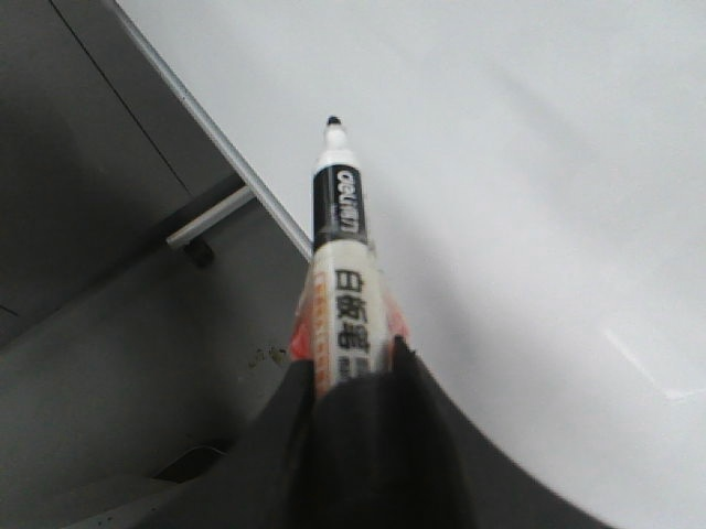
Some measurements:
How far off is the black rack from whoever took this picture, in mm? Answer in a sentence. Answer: No black rack in view, so I can't say.
how far away is the spot at (542, 131) from the camera in this shot
Measure in mm. Answer in a sentence. Answer: The distance between the lens and the spot at (542, 131) is 264mm.
The marker further away than the spot at (382, 125)? Yes or no? Answer: No.
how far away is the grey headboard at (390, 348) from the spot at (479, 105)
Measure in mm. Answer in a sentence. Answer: I can't spot any grey headboard.
